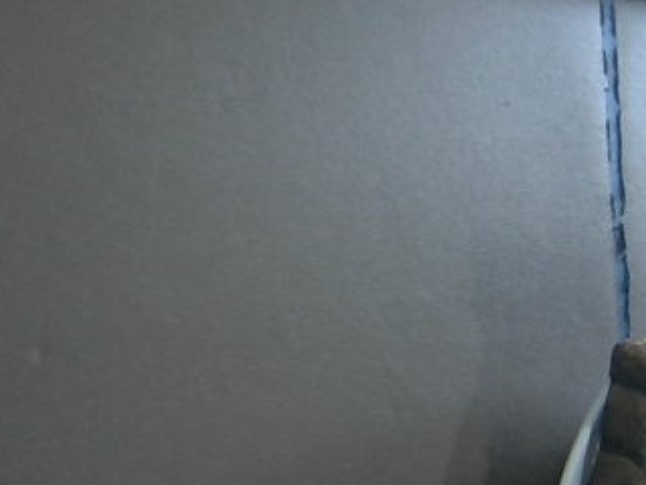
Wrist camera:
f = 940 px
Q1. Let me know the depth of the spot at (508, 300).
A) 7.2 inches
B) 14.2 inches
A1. B

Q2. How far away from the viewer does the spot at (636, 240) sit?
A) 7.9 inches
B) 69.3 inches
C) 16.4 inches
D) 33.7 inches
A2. C

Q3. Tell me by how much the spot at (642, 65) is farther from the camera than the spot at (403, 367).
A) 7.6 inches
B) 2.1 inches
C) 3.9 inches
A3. C

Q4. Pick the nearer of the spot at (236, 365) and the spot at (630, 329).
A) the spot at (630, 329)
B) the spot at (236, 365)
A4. B

